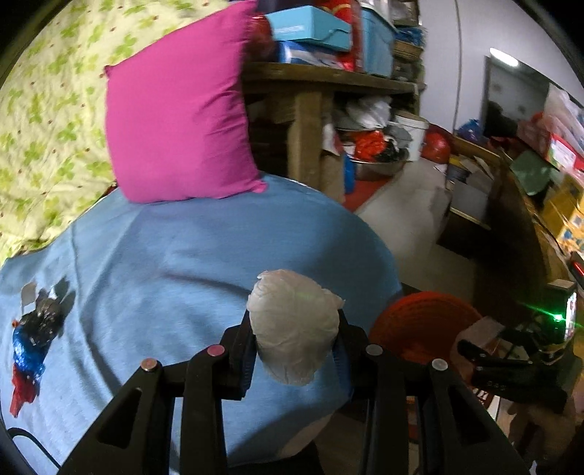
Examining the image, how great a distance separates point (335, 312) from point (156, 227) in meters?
0.380

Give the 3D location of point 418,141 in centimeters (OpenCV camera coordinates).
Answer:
(98.2, -84.7, 137.6)

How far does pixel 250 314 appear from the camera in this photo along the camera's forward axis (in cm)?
9.3

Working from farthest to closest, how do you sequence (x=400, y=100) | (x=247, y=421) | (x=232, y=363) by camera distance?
(x=400, y=100), (x=247, y=421), (x=232, y=363)

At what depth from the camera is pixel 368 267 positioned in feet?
1.012

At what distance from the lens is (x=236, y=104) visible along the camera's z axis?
289 millimetres

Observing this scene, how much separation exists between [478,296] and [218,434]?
880mm

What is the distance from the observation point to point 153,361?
64mm

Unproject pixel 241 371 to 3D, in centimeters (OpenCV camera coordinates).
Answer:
(-1.8, 4.2, 7.0)

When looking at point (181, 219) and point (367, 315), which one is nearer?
point (367, 315)

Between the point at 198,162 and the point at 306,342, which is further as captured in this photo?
the point at 198,162

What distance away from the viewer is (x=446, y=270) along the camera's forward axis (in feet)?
2.474

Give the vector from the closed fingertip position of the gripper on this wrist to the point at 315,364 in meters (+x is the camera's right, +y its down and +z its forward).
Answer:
(0.011, 0.016, -0.039)

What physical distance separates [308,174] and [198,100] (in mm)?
424

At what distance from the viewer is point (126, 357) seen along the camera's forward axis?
0.614 ft

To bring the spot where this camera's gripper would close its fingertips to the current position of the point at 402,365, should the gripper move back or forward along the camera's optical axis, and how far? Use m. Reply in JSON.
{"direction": "back", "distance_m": 0.062}

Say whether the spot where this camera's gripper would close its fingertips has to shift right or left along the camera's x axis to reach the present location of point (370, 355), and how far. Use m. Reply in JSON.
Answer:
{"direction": "right", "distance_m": 0.029}

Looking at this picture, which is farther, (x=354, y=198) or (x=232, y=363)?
(x=354, y=198)

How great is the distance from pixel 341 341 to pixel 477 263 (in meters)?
1.043

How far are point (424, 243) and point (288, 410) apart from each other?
3.045ft

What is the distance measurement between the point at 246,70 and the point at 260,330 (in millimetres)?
413

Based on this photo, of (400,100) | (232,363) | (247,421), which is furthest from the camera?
(400,100)

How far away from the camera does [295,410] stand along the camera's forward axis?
185 millimetres

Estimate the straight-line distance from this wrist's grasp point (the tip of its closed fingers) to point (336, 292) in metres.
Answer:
0.148

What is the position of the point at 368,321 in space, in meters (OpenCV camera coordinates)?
(0.099, 0.090, 0.268)

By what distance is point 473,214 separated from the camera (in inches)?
26.65

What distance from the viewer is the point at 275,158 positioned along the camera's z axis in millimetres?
740
